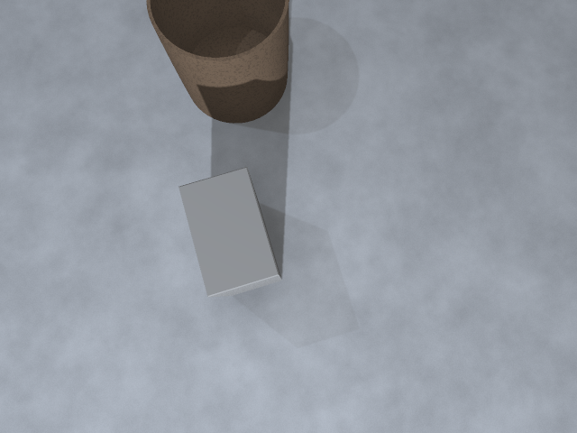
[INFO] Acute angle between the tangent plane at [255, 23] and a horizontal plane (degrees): 89 degrees
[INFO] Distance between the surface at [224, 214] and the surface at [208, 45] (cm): 23 cm
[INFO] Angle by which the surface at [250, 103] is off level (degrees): 89 degrees
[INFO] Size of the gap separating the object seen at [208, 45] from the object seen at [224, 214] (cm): 8 cm
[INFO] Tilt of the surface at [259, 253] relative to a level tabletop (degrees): 0 degrees
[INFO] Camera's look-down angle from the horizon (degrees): 80 degrees
